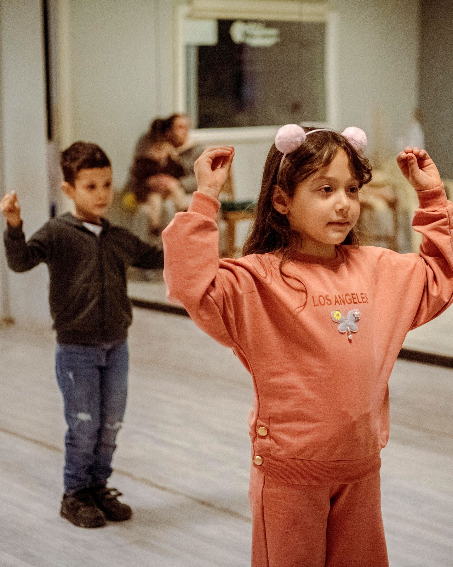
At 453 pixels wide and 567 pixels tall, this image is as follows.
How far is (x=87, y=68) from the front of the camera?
228 inches

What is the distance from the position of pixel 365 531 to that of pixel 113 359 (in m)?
1.18

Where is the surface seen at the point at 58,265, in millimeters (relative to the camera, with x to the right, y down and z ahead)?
(-544, -59, 2512)

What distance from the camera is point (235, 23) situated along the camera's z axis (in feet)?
18.3

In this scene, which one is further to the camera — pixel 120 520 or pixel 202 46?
pixel 202 46

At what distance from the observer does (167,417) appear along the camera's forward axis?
355 cm

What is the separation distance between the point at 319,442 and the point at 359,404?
4.2 inches

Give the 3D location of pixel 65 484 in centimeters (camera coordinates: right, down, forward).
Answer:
(-53, 66, 256)

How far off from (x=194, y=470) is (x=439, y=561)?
1.01m

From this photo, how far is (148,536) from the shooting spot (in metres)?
2.43

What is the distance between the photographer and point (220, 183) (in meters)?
1.48

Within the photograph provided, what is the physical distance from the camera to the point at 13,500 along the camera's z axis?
2.69 meters

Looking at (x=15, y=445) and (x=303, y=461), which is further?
(x=15, y=445)

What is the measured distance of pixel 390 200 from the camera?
4.84 meters

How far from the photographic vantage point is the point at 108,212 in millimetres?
6297

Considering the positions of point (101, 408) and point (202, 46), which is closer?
point (101, 408)

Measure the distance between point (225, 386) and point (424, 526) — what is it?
5.44ft

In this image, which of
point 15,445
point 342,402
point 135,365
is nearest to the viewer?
point 342,402

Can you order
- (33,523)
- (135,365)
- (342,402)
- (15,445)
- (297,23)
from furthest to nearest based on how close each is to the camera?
(297,23) → (135,365) → (15,445) → (33,523) → (342,402)

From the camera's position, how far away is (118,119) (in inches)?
241

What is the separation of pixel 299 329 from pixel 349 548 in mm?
458

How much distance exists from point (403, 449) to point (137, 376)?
5.23ft

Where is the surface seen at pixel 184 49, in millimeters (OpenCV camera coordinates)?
(-316, -1778, 5914)
